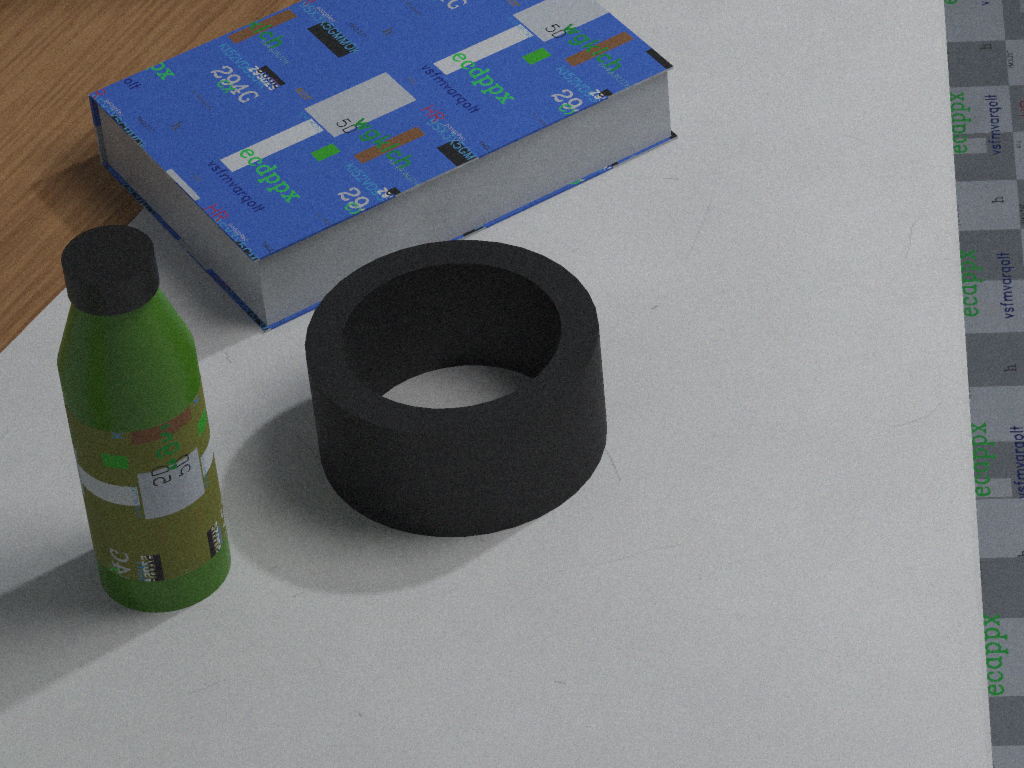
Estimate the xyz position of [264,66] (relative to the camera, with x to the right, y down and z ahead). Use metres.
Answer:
(-0.094, -0.121, 1.539)

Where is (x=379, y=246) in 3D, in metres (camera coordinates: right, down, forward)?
(-0.049, -0.050, 1.487)

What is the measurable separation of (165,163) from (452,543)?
207mm

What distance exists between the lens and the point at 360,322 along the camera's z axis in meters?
1.416

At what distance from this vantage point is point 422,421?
1362mm

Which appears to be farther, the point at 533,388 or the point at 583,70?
the point at 583,70

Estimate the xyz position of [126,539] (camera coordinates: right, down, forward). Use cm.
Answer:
(-12.8, 5.2, 135.1)

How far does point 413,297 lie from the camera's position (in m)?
1.429

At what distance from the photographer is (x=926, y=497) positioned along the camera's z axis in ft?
4.545

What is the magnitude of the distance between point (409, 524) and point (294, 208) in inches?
5.80

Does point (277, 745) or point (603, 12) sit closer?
point (277, 745)

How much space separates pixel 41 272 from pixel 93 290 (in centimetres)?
22.8

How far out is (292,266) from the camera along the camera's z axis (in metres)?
1.468

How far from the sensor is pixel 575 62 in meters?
1.526

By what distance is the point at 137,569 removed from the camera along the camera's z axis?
1.359 metres

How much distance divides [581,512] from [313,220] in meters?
0.160

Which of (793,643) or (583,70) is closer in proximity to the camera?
(793,643)

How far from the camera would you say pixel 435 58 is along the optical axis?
1.535 m

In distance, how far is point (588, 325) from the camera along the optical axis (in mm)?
1392

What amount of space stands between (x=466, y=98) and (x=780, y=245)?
0.131m

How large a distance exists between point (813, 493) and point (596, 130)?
197 millimetres
